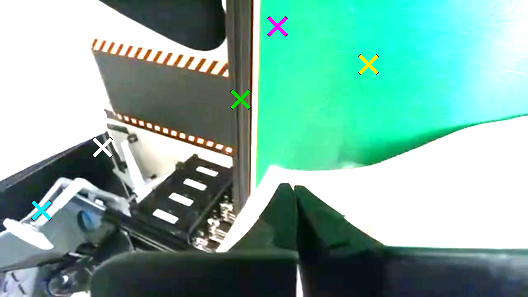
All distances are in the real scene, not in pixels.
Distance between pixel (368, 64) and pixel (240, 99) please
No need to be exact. 11cm.
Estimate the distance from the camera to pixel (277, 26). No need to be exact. 18cm.
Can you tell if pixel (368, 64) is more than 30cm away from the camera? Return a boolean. False
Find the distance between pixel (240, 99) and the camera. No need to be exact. 23cm.
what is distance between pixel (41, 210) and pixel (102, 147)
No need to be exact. 66cm.
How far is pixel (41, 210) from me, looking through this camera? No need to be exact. 136cm.
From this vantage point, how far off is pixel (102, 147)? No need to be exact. 193cm.
